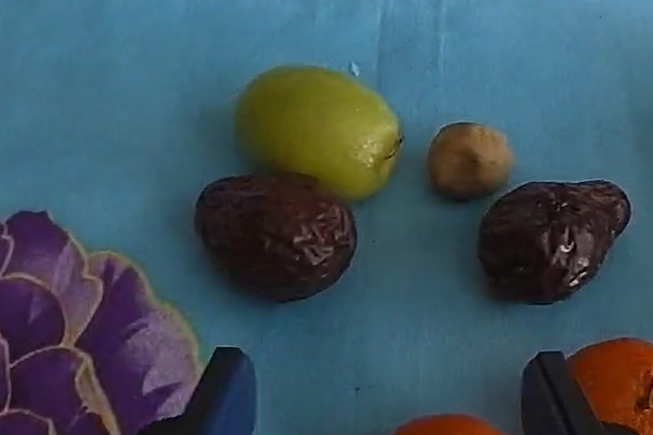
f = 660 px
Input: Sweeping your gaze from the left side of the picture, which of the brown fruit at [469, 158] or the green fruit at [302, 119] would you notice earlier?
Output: the green fruit
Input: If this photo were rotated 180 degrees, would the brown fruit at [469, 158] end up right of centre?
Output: no
